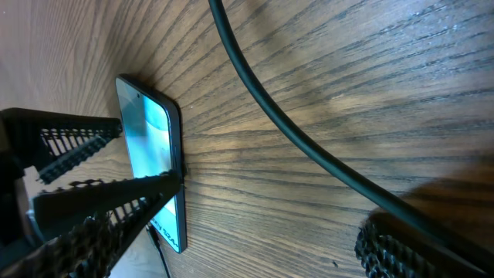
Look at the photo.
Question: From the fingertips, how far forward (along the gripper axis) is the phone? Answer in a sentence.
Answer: The axial distance from the jaws to the phone is 9.2 cm.

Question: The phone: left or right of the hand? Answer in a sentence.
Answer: To line up with the phone, the gripper must shift left.

